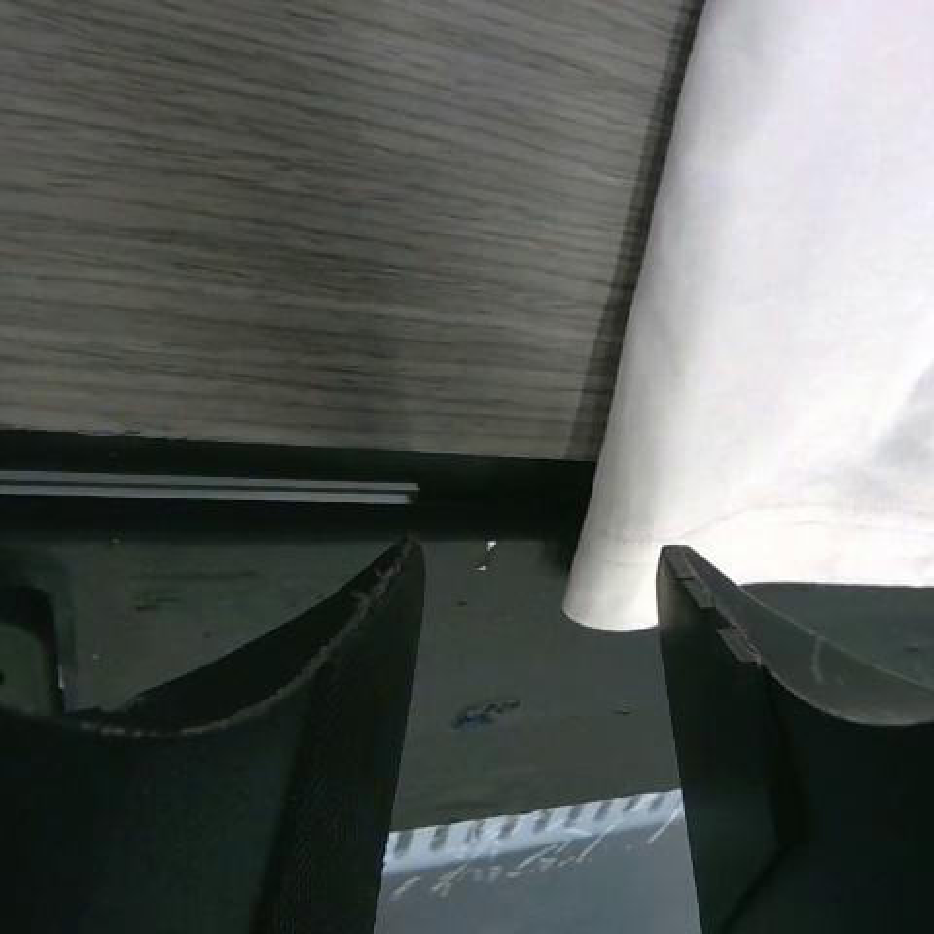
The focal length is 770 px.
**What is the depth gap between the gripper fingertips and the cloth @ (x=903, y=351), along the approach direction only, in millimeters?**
~53 mm

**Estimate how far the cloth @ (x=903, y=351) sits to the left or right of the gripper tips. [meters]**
0.084 m right

